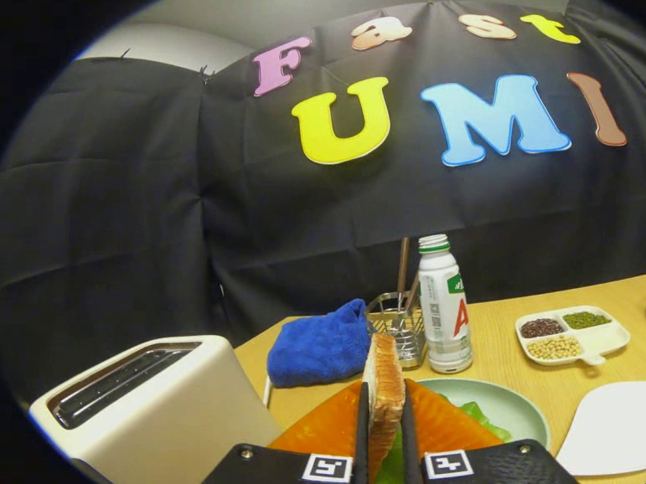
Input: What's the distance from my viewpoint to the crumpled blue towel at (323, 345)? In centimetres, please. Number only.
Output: 37.7
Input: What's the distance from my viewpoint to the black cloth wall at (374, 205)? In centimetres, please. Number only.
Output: 70.5
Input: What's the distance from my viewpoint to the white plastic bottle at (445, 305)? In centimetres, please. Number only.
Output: 29.2
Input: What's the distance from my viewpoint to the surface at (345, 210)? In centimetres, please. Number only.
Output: 74.6
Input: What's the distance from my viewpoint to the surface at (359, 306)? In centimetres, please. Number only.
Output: 45.1
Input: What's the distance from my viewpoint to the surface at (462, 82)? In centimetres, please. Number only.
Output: 56.3
